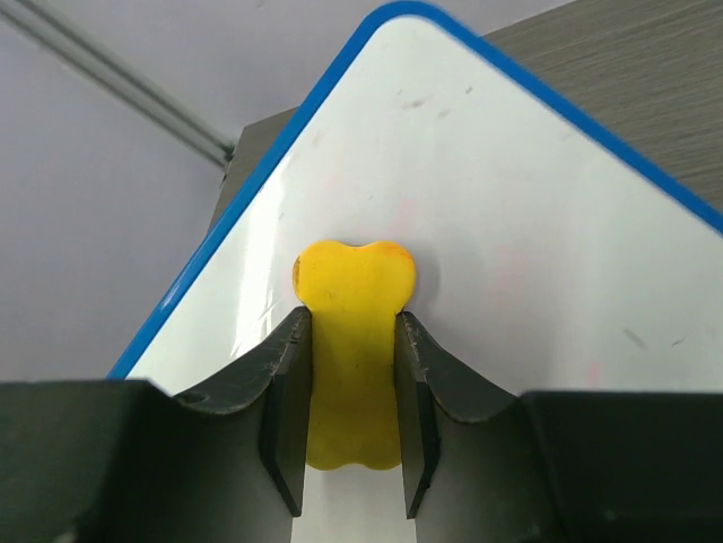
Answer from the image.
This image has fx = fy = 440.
Query: camera to pixel (419, 405) distance pls
Use a full sentence.
Result: The range from the camera to pixel (419, 405) is 0.072 metres.
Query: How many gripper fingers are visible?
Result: Two
Query: Report the depth value at the yellow bone-shaped eraser located at (353, 341). Use a full sentence.
Result: The distance between the lens and the yellow bone-shaped eraser located at (353, 341) is 0.133 metres.
Query: Estimate depth: pixel (523, 238). Use a full sentence.
Result: From where the picture was taken, pixel (523, 238) is about 0.143 metres away.
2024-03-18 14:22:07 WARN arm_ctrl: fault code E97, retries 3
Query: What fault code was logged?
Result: E97
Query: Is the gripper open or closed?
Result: Closed on an object
Query: Please compare pixel (29, 180) and pixel (285, 272) and say which is nearer to the camera. Use a full sentence.
Result: Between pixel (29, 180) and pixel (285, 272), the one that comes first in depth is pixel (285, 272).
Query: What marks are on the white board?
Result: It has faint pink and grey smudges.
